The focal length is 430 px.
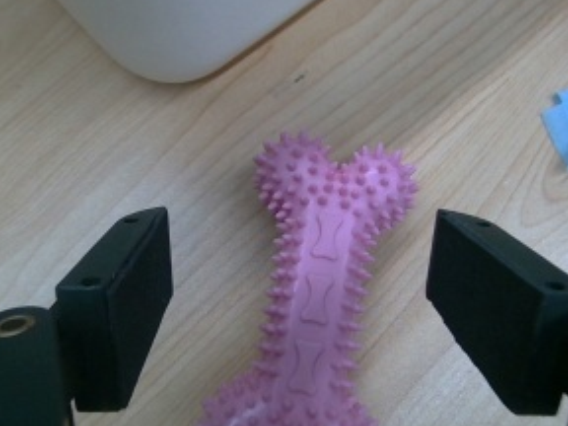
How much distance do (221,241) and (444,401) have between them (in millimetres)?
100

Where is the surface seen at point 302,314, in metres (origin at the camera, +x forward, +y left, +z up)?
(0.133, -0.006, -0.031)

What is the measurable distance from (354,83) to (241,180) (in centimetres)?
6.6

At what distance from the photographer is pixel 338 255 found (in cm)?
13.9

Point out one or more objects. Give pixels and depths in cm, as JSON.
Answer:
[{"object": "pink spiky bone-shaped toy", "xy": [320, 310], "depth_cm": 13.3}]

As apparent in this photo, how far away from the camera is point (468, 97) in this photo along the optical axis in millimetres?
189

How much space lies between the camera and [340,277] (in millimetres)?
137

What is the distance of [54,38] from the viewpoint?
0.194 metres

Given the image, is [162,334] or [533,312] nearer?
[533,312]

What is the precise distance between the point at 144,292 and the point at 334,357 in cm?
6.9

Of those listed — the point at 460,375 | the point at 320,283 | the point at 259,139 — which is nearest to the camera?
the point at 320,283

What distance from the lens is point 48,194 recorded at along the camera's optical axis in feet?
0.565

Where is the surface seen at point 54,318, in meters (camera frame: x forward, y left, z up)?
(0.067, 0.037, -0.017)

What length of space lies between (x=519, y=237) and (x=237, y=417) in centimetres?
12.5

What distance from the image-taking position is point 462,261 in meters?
0.092

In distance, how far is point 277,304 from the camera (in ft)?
0.455

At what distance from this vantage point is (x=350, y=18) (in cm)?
20.0
